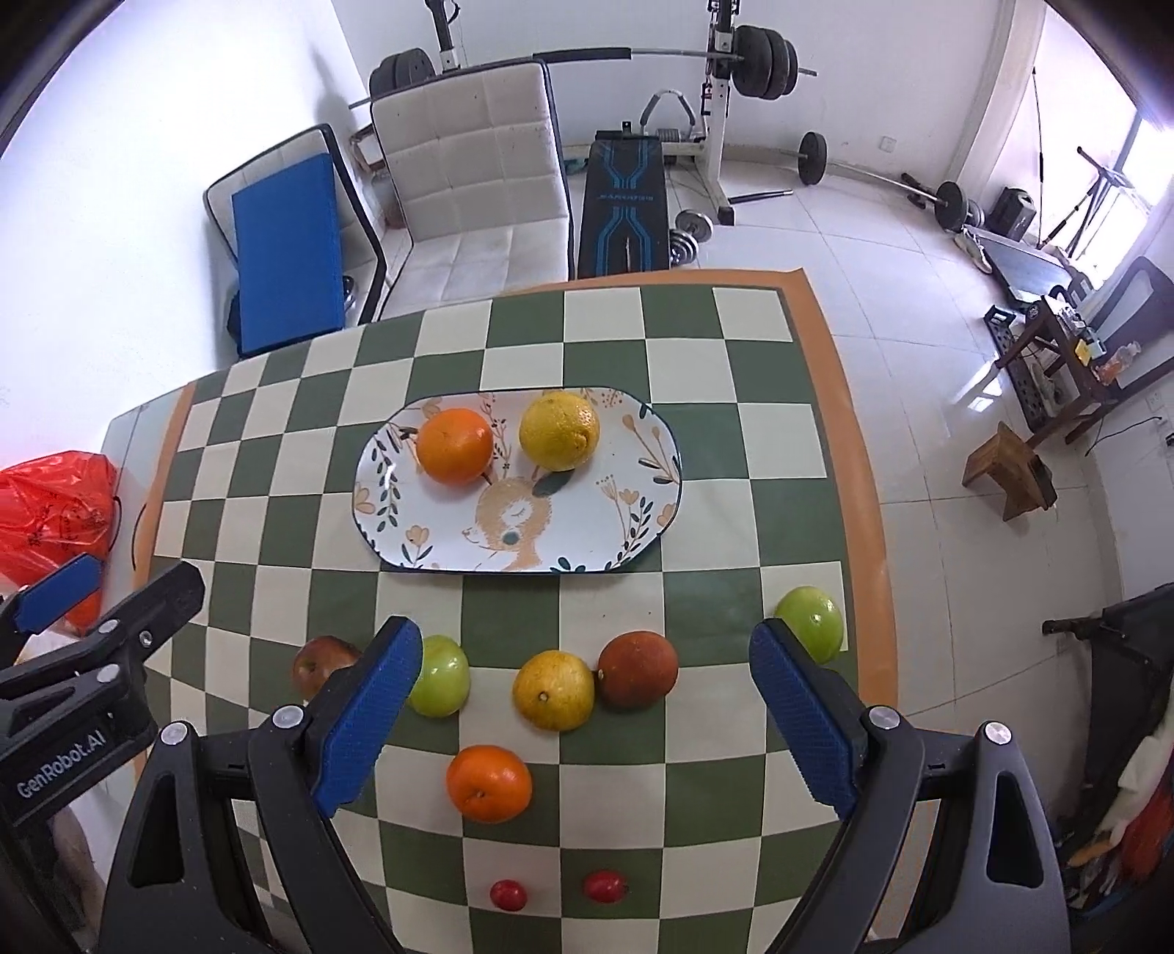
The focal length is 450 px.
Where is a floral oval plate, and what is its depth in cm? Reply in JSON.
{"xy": [646, 529], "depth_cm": 33.0}
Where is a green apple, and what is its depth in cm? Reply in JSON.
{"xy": [441, 676], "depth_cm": 28.4}
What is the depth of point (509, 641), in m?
0.330
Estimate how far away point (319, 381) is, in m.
0.437
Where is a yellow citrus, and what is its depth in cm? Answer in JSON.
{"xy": [552, 690], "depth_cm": 26.7}
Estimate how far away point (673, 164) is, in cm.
164.8
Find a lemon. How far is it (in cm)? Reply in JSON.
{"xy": [560, 430], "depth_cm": 31.6}
